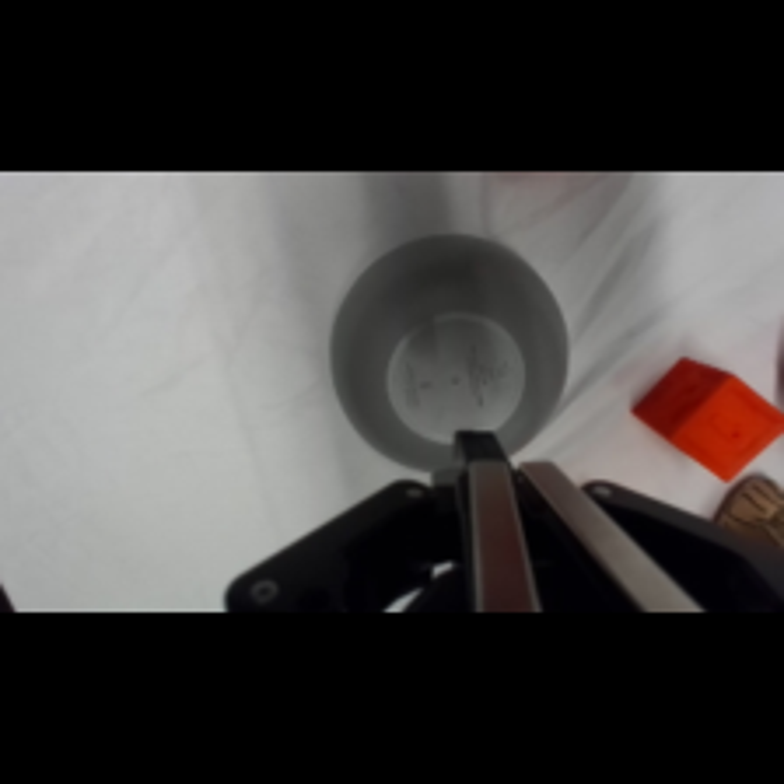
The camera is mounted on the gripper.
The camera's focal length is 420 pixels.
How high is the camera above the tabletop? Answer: Roughly 12.6 inches
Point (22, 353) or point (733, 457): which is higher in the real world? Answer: Point (733, 457)
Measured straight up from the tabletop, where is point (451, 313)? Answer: Roughly 2.3 inches
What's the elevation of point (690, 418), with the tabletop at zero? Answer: Roughly 1.9 inches
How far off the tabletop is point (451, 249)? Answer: Roughly 0.9 inches
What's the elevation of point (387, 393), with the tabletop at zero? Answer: Roughly 2.5 inches
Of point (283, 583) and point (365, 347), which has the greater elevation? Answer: Point (283, 583)
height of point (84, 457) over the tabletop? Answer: Roughly 0.0 inches
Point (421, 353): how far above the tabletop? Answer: Roughly 2.5 inches
